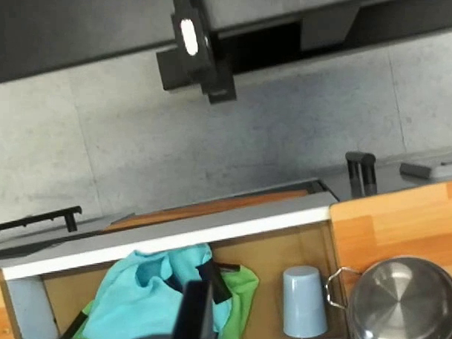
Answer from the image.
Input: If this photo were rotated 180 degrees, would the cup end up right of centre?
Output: no
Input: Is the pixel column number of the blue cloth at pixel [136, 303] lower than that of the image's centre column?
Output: yes
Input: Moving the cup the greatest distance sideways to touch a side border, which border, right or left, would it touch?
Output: left
